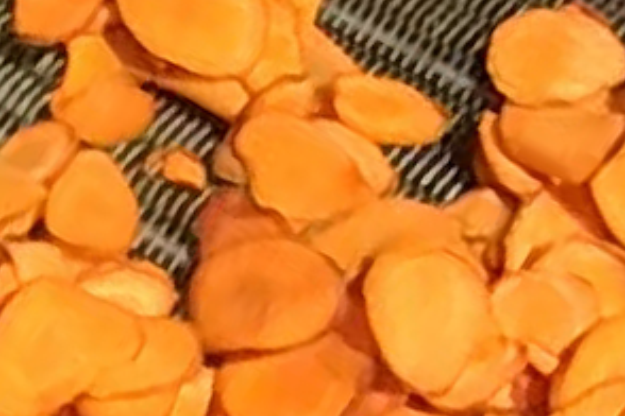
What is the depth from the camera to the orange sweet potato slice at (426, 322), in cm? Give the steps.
Opposite edges: (426, 249), (426, 397)
Physical span across the view ~ 4.5 cm
Apparent span = 397 - 249 = 148 px
Focal length ~ 1320 px
Distance = focal length * physical span / apparent span = 1320 * 4.5 / 148 = 40.1 cm
